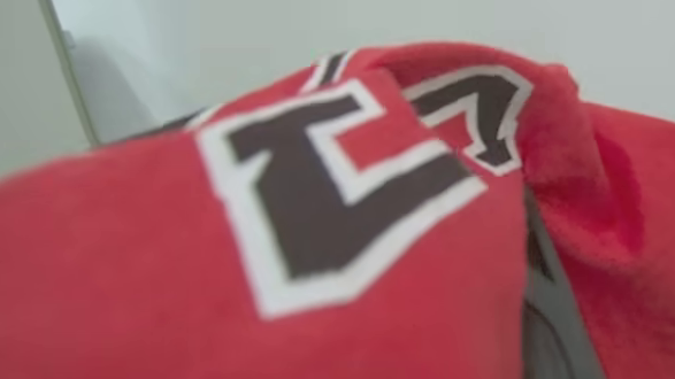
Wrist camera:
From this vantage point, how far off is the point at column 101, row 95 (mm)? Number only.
1122
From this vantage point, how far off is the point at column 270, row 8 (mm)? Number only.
808
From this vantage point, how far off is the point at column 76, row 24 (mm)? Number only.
1090
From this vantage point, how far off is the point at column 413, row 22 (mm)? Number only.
675
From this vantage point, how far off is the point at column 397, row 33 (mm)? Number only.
695
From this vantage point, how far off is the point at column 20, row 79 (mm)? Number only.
768
